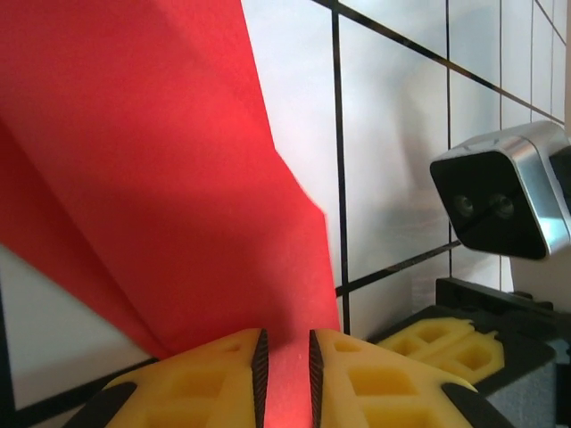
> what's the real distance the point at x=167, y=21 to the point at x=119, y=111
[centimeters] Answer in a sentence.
The point at x=167, y=21 and the point at x=119, y=111 are 2.4 cm apart.
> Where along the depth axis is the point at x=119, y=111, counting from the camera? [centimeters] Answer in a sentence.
The distance from the camera to the point at x=119, y=111 comes out to 7.0 cm.
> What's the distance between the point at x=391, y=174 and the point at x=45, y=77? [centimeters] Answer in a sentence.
The point at x=391, y=174 and the point at x=45, y=77 sit about 12.5 cm from each other.
